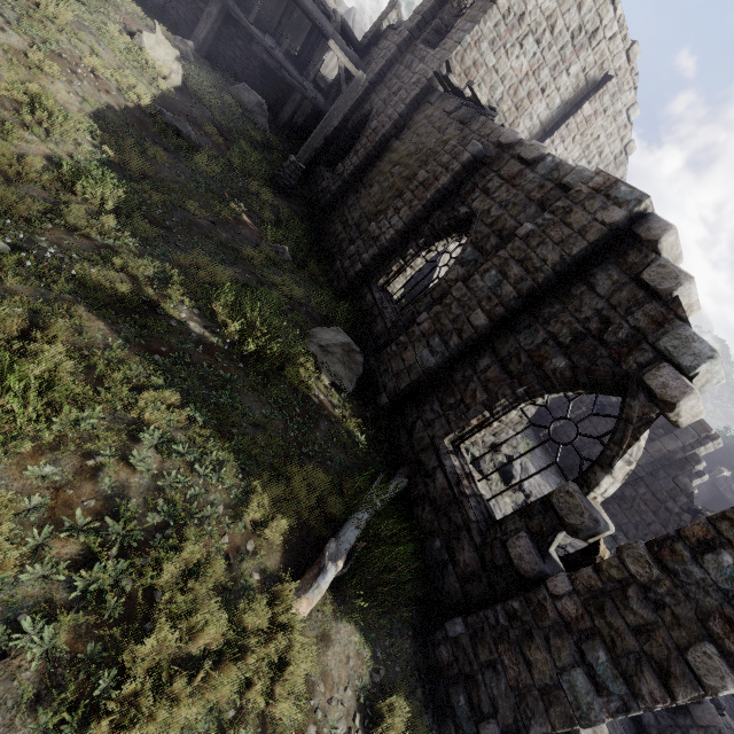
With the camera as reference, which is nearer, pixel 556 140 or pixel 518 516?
pixel 518 516

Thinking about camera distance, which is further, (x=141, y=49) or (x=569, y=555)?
(x=141, y=49)

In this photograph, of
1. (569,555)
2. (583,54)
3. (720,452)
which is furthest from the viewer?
(720,452)

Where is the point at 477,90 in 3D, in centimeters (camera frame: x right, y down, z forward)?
(298, -745, 988)

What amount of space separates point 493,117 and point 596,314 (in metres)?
7.02

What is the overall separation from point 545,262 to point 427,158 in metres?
6.54

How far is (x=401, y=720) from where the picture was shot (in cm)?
455

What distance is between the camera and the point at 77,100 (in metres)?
8.37

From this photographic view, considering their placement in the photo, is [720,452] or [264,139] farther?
[720,452]

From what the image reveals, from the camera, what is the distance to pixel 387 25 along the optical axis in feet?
60.0

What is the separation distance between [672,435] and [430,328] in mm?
14424

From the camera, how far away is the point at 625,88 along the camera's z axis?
14227mm

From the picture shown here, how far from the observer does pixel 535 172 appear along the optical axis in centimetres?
798

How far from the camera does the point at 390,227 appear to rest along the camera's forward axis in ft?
34.6

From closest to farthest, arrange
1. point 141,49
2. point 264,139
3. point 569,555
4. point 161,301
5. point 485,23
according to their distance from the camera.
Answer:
point 161,301, point 569,555, point 141,49, point 485,23, point 264,139

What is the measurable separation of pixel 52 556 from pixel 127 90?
11.9m

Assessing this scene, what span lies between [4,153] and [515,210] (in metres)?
9.42

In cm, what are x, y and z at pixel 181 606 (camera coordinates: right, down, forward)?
(-162, 209, 321)

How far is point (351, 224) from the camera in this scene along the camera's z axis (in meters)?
13.0

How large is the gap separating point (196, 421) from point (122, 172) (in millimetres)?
7114

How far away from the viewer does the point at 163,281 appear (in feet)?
20.6

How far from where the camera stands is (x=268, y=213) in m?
12.1

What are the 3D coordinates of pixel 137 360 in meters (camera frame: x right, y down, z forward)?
(-2.88, -0.08, 4.60)
